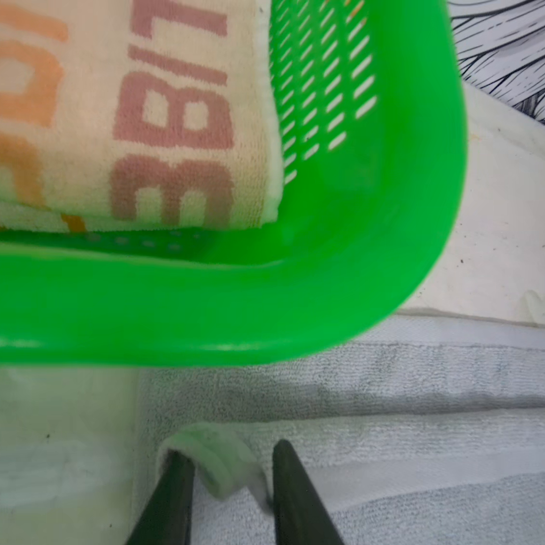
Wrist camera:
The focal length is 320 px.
To bring the tool in line with the green basket seen at x=134, y=310, nudge it left.
